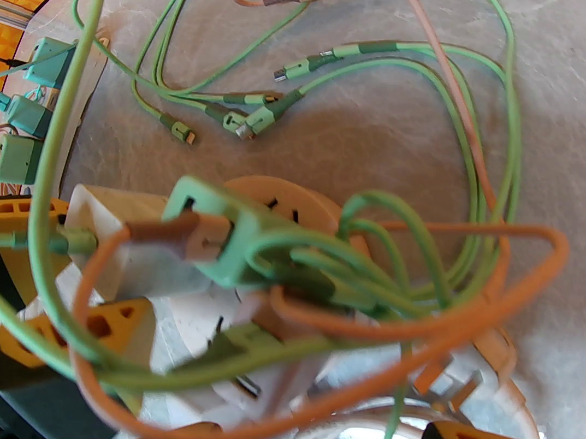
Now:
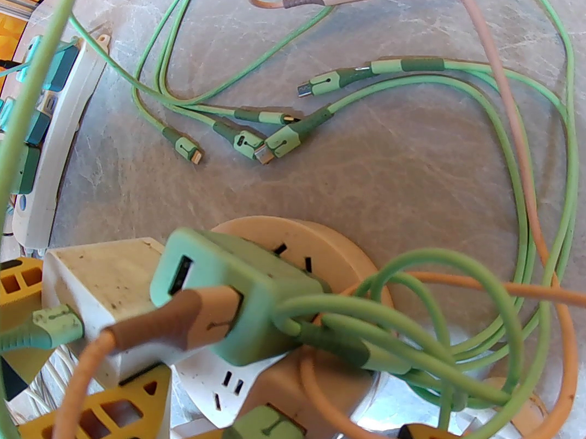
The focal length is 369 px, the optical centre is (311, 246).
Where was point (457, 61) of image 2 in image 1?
[410, 42]
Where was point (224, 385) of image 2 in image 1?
[216, 330]
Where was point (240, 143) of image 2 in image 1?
[229, 122]
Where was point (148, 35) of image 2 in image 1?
[144, 37]
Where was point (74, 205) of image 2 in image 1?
hidden
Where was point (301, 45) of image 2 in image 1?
[280, 37]
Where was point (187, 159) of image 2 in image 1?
[182, 140]
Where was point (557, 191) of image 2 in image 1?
[507, 144]
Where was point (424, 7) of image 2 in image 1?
[385, 0]
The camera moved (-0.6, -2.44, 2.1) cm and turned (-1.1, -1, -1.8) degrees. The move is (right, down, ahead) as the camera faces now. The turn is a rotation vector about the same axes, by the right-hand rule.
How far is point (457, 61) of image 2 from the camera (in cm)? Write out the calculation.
Same point in image 1: (410, 42)
Lens distortion: too large to triangulate
Depth ≈ 13.4 cm
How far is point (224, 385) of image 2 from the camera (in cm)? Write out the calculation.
Same point in image 1: (216, 330)
Lens distortion: too large to triangulate
Depth ≈ 14.5 cm
